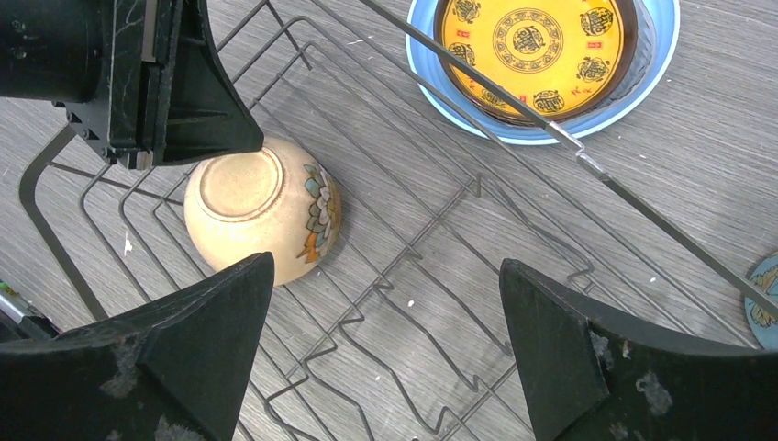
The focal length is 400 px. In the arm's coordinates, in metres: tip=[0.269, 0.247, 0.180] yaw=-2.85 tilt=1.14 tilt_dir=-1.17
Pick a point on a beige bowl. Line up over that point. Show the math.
Beige bowl: pixel (263, 197)
Where the gripper would land: (435, 294)
Error right in the image ≈ -0.101 m
Error up in the image ≈ 0.057 m
Image right, in the arm's axes = (cos(yaw), sin(yaw)) = (cos(-2.85), sin(-2.85)) = (-0.958, -0.287)
Image up, in the arm's axes = (-sin(yaw), cos(yaw)) = (0.287, -0.958)
Move = error right · image right + error up · image up = -0.101 · (-0.958, -0.287) + 0.057 · (0.287, -0.958) = (0.113, -0.026) m
New position = tip + move = (0.269, 0.247) + (0.113, -0.026) = (0.382, 0.221) m
Distance to move = √(0.113² + (-0.026)²) = 0.116 m
Lined up already (within 0.02 m)? 0.116 ≥ 0.02, so no
